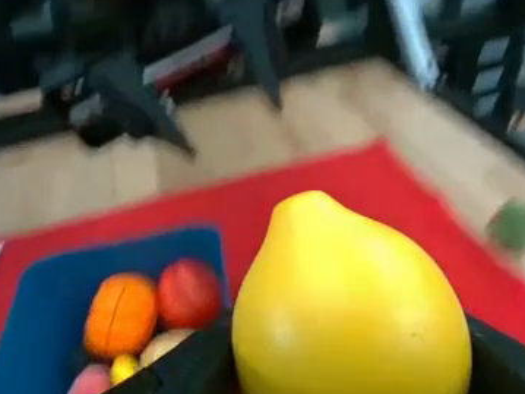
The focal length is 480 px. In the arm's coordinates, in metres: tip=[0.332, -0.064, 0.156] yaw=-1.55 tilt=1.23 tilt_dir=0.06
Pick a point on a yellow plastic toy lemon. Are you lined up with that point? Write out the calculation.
Yellow plastic toy lemon: at (353, 355)
Going straight down, the gripper lands at: (345, 331)
Error right in the image ≈ 0.002 m
Error up in the image ≈ -0.024 m
Image right, in the arm's axes = (cos(yaw), sin(yaw)) = (cos(-1.55), sin(-1.55)) = (0.021, -1.000)
Image up, in the arm's axes = (-sin(yaw), cos(yaw)) = (1.000, 0.021)
Move = error right * image right + error up * image up = 0.002 * (0.021, -1.000) + (-0.024) * (1.000, 0.021) = (-0.024, -0.003) m
Goal = tip + move = (0.332, -0.064) + (-0.024, -0.003) = (0.308, -0.067) m
Distance to move = sqrt((-0.024)^2 + (-0.003)^2) = 0.024 m
Lined up (within 0.02 m)? 0.024 >= 0.02, so no
